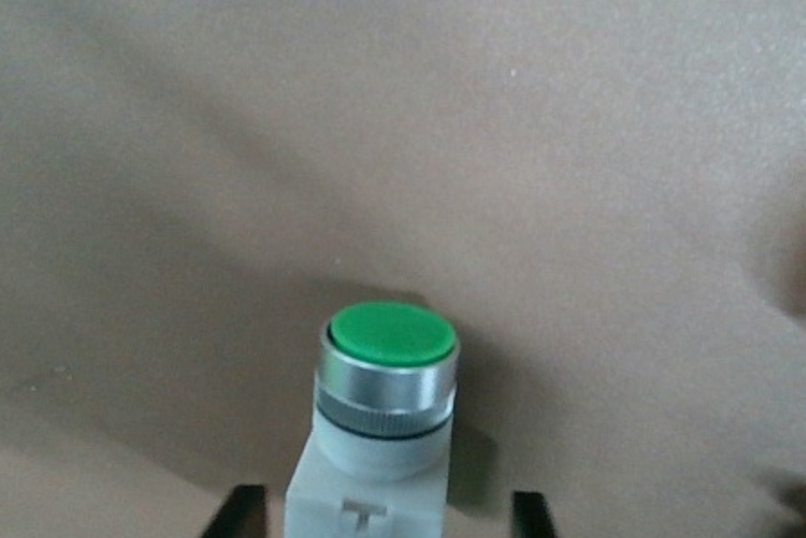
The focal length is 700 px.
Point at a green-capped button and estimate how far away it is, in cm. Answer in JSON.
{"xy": [382, 443], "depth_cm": 12.6}
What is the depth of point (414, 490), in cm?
12.8
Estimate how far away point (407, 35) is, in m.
0.129
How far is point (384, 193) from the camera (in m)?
0.141
